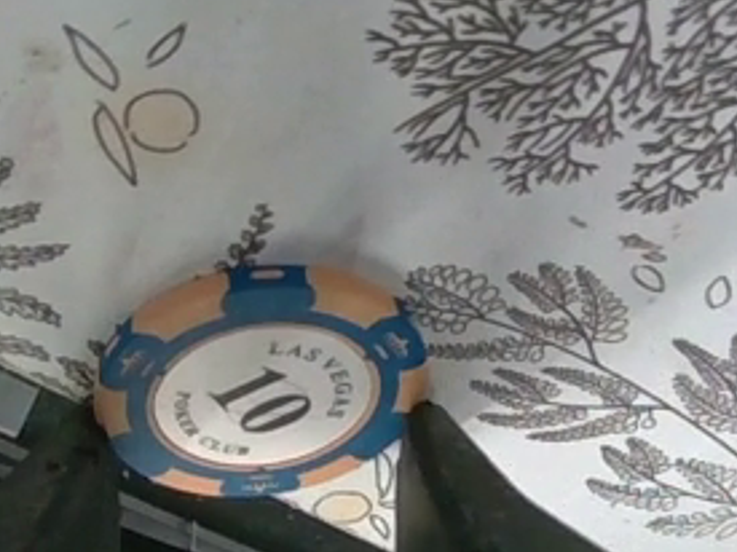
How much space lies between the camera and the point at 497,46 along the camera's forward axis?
110mm

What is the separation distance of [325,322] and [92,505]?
33 mm

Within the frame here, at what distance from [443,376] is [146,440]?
0.124 ft

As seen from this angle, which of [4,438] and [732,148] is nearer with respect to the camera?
[732,148]

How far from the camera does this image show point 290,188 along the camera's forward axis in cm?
11.8

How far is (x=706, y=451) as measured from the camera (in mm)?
168

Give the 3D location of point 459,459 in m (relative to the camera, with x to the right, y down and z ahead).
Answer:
(0.009, 0.019, 0.120)

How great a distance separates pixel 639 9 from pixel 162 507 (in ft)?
0.208

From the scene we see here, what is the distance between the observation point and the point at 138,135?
0.109m

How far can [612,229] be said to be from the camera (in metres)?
0.131

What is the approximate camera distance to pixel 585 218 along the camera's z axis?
129 millimetres

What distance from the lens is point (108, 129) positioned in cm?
10.8

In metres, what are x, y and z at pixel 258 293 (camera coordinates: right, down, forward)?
(-0.012, 0.002, 0.124)

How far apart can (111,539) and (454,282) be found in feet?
0.177

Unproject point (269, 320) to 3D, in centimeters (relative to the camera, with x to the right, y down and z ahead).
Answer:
(-1.1, 0.5, 12.5)

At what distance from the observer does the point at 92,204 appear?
114mm

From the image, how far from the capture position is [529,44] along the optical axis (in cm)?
11.1

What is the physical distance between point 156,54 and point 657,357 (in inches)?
3.09
